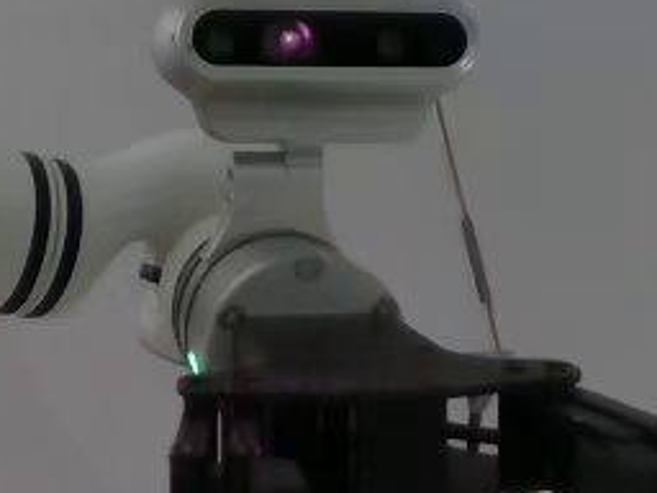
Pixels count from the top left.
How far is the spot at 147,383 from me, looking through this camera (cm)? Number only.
83.3
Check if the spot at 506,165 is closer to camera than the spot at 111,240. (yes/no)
No.
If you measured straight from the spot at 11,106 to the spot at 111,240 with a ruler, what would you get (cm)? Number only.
26.6
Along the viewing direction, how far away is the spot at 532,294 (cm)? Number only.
85.0
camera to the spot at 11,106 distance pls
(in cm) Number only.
81.8
